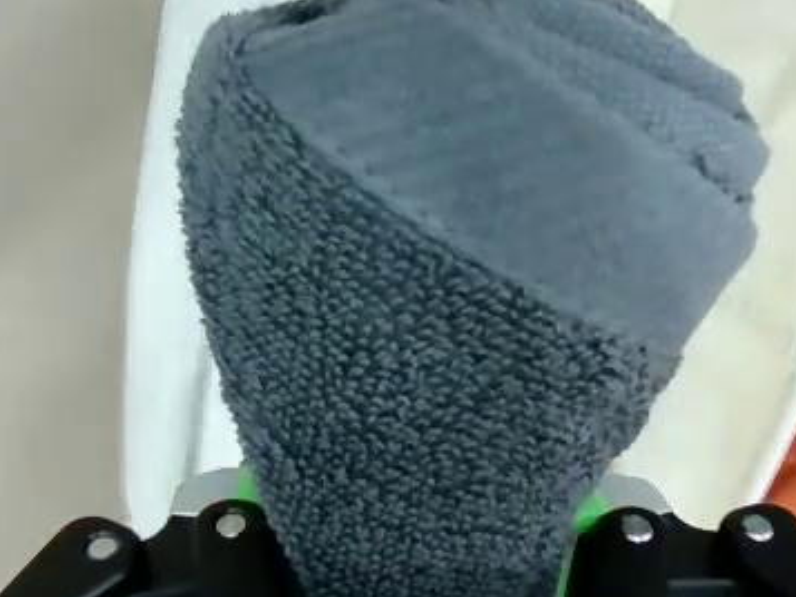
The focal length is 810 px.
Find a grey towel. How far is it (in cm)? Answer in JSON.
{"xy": [469, 179], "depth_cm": 8.3}
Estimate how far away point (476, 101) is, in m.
0.085
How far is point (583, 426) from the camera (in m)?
0.089
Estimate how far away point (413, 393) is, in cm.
8.6
